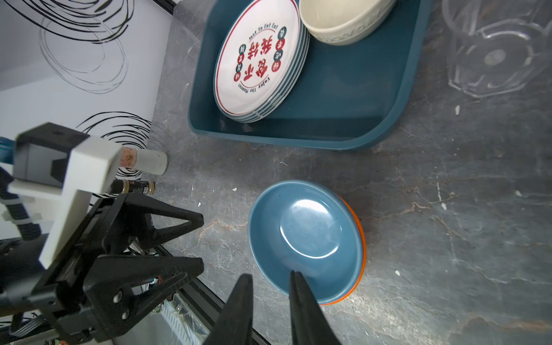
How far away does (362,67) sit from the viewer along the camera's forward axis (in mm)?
246

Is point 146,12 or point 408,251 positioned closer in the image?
point 408,251

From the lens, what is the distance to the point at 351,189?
0.792ft

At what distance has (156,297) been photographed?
164 mm

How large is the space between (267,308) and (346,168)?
0.739 ft

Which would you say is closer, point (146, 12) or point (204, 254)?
point (204, 254)

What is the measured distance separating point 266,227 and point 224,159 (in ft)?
0.689

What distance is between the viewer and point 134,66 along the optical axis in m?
0.666

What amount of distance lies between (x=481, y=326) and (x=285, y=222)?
0.187m

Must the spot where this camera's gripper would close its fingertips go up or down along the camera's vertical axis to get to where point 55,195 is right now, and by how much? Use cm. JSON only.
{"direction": "up", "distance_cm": 3.5}

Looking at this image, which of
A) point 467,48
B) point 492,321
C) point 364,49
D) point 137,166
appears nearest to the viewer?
point 492,321

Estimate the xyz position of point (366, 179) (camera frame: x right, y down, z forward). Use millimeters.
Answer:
(117, 9, 232)

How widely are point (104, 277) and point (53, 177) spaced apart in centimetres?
6.9

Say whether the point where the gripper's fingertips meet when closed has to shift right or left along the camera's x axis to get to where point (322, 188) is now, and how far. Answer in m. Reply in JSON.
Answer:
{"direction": "right", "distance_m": 0.050}

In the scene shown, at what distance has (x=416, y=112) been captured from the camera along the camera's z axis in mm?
209

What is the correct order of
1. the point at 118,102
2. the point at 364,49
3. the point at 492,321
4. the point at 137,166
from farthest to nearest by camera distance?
1. the point at 118,102
2. the point at 137,166
3. the point at 364,49
4. the point at 492,321

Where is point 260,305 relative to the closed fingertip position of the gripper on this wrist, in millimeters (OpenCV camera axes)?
(-13, 145, 206)

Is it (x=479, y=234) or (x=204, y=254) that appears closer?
(x=479, y=234)

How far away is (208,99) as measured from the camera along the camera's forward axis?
0.392m

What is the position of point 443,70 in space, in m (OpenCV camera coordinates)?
(0.179, -0.098, 0.199)

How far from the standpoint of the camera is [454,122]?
0.621 feet

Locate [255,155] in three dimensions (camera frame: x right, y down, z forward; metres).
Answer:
(-0.025, -0.026, 0.348)

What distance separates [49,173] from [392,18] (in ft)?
1.152

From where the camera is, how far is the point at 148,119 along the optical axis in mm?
718

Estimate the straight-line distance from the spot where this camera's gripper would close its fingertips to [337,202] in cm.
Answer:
9.9

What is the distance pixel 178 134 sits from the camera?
538 millimetres

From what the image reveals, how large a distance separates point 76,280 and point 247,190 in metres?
0.235
